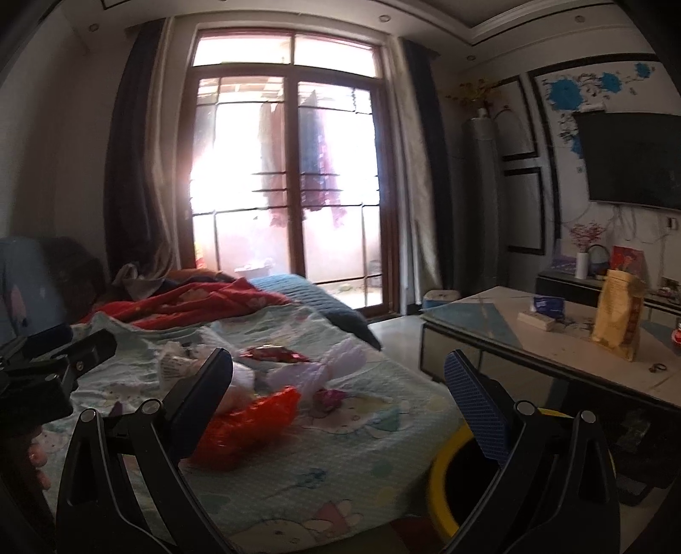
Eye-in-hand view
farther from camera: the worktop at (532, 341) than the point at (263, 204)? No.
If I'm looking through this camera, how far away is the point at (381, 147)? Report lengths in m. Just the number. 2.053
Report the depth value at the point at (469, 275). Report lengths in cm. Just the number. 224.1
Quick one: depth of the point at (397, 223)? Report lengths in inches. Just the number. 85.5
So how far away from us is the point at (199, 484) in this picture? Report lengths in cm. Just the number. 15.5
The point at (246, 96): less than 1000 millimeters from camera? No.
